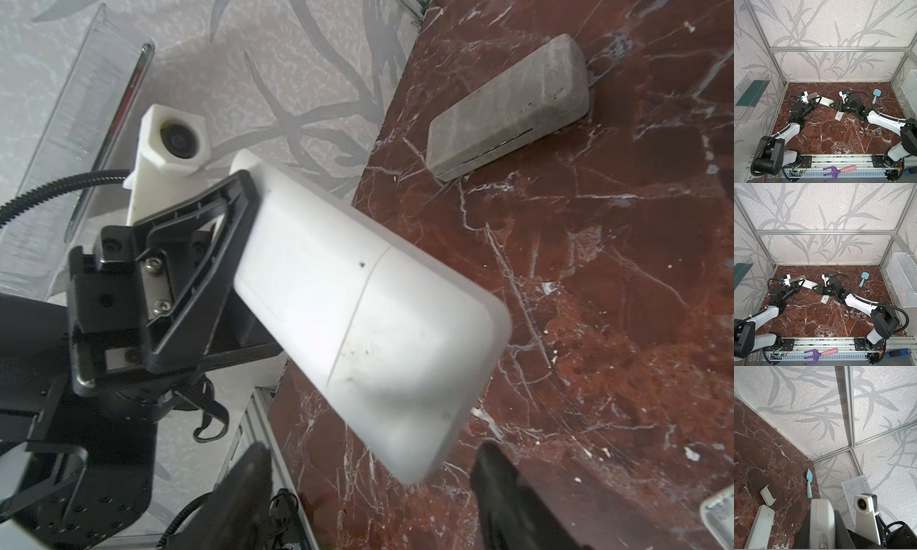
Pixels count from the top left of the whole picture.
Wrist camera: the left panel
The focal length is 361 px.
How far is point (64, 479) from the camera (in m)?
0.220
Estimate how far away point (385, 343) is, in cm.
9.8
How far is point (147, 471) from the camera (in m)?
0.230
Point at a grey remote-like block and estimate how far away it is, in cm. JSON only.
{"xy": [507, 113], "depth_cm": 33.2}
